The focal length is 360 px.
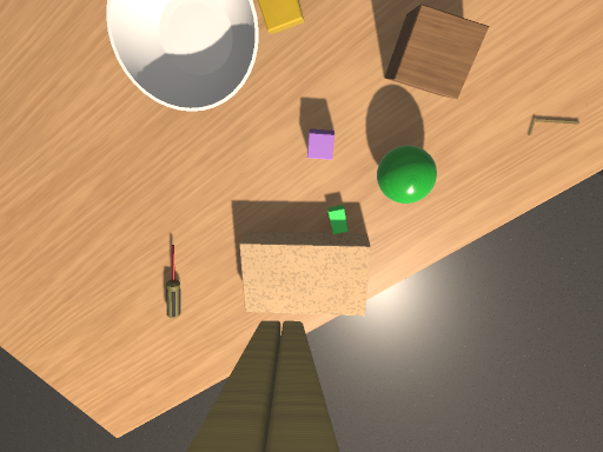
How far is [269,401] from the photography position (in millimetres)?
85

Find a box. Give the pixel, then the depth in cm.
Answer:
[305,272], 40.3 cm

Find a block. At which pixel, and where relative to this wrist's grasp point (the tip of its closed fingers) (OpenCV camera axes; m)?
(320, 144), offset (0.025, -0.113, 0.239)

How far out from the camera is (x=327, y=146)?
0.354m

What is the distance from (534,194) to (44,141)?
1.741 feet

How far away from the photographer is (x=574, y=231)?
1.132 meters

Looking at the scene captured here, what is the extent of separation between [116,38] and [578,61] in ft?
1.370

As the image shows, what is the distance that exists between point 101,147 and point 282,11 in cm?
23.9

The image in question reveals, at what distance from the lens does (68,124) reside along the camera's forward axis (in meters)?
0.386

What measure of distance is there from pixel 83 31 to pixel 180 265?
26.3 centimetres

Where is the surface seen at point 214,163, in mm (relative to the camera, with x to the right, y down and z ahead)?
(-94, -68, 393)

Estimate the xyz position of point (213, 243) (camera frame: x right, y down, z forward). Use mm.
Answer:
(-104, 20, 432)

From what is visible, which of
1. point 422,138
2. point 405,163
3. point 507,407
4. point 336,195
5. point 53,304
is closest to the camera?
point 405,163

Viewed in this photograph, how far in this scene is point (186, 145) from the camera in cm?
38.7

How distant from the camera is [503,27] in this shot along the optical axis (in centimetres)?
32.7

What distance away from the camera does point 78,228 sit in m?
0.435

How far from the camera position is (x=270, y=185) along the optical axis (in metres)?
0.399

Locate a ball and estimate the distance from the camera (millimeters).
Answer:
(406,174), 329 millimeters

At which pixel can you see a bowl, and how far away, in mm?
(185, 48), 346 mm

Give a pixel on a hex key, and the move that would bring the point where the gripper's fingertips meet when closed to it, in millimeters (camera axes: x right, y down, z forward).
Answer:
(550, 120), offset (248, -136, 239)

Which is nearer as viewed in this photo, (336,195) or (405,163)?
(405,163)

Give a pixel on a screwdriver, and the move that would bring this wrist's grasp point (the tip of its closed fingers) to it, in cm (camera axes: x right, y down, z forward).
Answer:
(173, 293), offset (-15.0, 4.9, 32.9)
